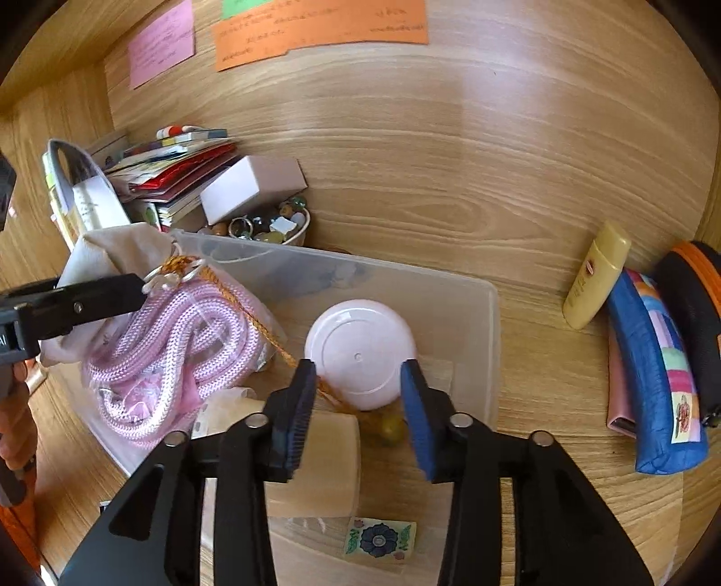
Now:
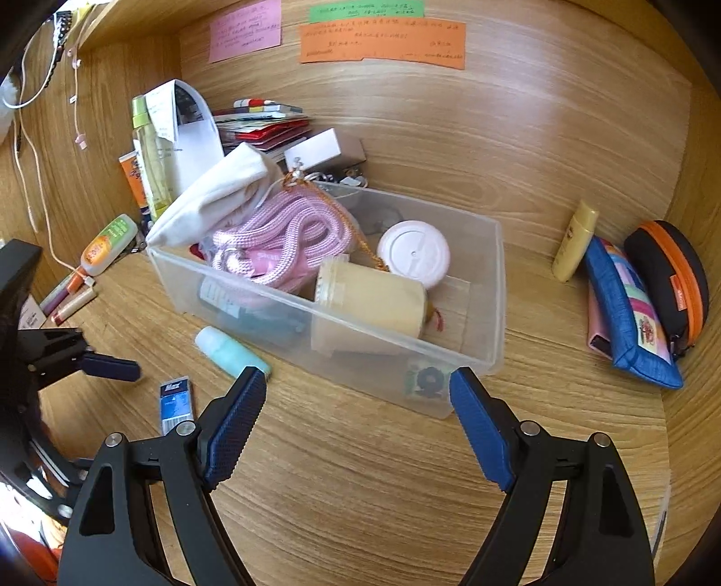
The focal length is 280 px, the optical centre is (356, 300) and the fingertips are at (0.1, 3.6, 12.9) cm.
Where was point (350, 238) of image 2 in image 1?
[258, 344]
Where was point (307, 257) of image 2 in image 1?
[198, 383]
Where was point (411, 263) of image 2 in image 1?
[352, 370]
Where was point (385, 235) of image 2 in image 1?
[315, 326]
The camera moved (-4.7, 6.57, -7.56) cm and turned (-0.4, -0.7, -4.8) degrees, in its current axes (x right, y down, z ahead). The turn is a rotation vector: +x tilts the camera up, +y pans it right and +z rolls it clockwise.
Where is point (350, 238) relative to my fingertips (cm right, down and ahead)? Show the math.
In image 1: (258, 344)
Lens distortion: small
With the camera's turn undone = (258, 344) rotated by (0.4, 0.7, 4.8) degrees = (259, 334)
Parallax in y = 334 - 238 = 96 px
Pixels from centre = 334 - 300 = 34 px
Depth = (focal length × move down - pixels from centre × move ahead) / parallax = (280 × 6.57 - 34 × (-7.56)) / 96 = (1839.6 - (-257.04)) / 96 = 2096.64 / 96 = 21.8 cm
Right of the camera = (x - centre x) × depth / focal length = (350 - 356) × 21.8 / 280 = -0.5 cm
Down from the camera = (y - centre y) × depth / focal length = (238 - 300) × 21.8 / 280 = -4.8 cm
From the fingertips = (right, down, depth) - fingertips = (-0.5, -4.8, 21.8) - (0.1, 3.6, 12.9) = (-0.6, -8.4, 8.9) cm
Between the fingers? no
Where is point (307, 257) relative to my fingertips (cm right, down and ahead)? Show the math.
In image 1: (198, 383)
Lens distortion: too large to triangulate
Depth ≈ 19.6 cm
Right of the camera = (x - centre x) × depth / focal length = (307 - 356) × 19.6 / 280 = -3.4 cm
Down from the camera = (y - centre y) × depth / focal length = (257 - 300) × 19.6 / 280 = -3.0 cm
From the fingertips = (right, down, depth) - fingertips = (-3.4, -3.0, 19.6) - (0.1, 3.6, 12.9) = (-3.5, -6.6, 6.7) cm
Between the fingers? no
